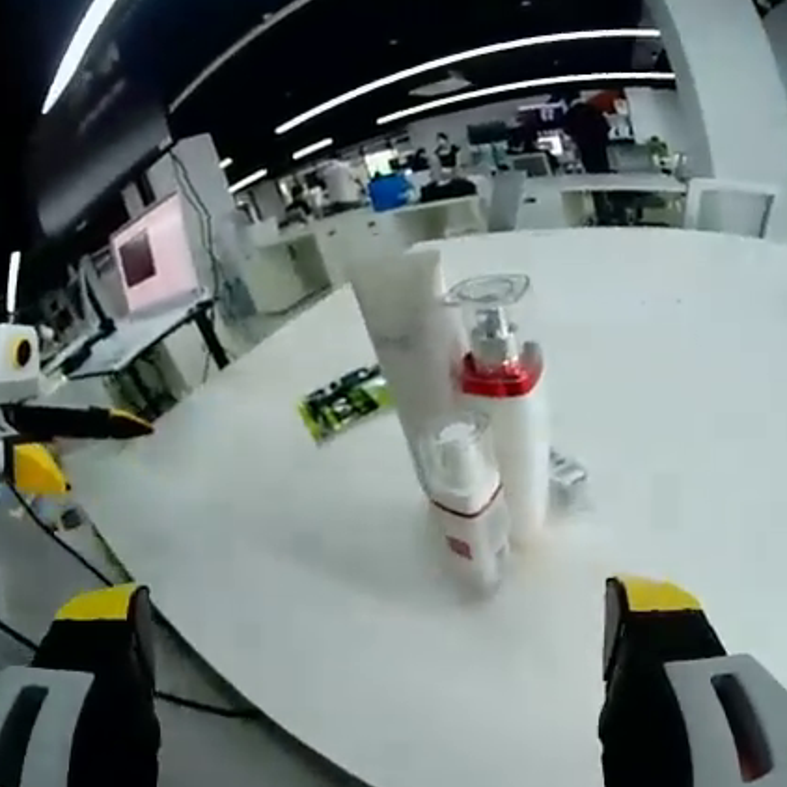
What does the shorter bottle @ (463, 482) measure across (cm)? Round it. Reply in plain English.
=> The shorter bottle @ (463, 482) is approximately 3 cm in width.
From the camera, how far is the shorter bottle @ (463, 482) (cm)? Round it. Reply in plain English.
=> Seen from the camera, the shorter bottle @ (463, 482) lies at a depth of 17 cm.
